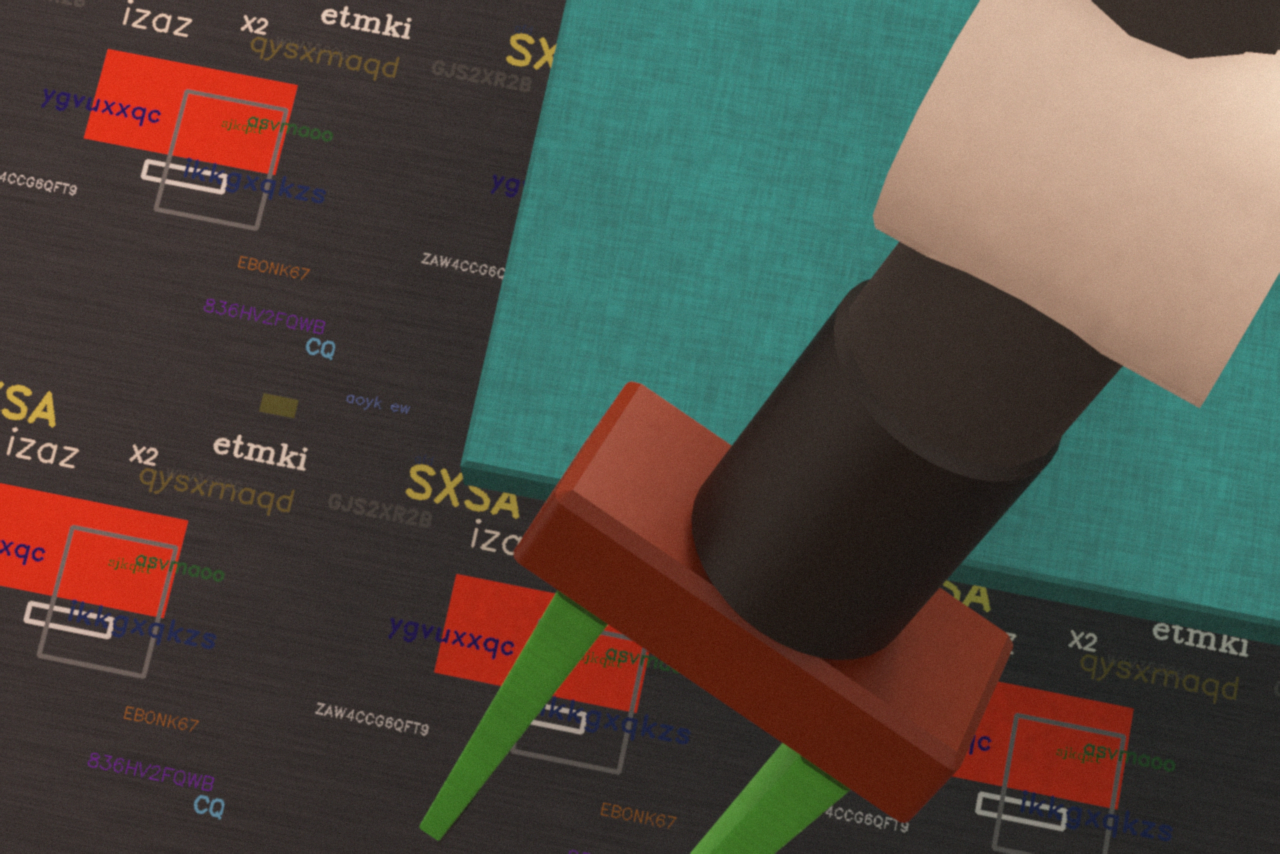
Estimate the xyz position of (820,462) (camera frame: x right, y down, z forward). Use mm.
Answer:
(41, 8, 713)

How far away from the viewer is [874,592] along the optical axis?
0.73 m

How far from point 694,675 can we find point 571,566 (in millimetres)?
41

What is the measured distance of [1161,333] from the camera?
2.119ft

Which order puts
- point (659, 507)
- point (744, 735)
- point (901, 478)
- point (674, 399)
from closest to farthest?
point (901, 478), point (659, 507), point (674, 399), point (744, 735)

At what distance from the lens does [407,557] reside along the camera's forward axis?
2018mm

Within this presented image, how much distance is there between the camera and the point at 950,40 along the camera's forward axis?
1162 millimetres

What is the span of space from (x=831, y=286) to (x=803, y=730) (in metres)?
0.39

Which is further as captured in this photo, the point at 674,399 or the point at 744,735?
the point at 744,735

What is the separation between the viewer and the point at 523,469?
1.11 m

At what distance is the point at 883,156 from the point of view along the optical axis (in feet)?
3.77

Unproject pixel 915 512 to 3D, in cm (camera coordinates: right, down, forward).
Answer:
(6.2, 1.9, 70.9)

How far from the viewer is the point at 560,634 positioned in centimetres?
78.8

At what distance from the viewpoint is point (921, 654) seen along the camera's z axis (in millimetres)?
770

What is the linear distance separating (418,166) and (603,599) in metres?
1.35

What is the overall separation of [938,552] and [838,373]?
2.00 inches

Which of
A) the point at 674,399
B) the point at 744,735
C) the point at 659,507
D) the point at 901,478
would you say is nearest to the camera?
the point at 901,478

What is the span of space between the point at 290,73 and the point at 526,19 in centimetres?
16.4

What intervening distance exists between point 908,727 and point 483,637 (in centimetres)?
126.2

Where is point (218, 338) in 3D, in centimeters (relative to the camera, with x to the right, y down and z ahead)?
(-27.7, -5.8, 205.9)

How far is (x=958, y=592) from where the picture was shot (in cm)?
201.2

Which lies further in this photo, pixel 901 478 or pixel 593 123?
pixel 593 123
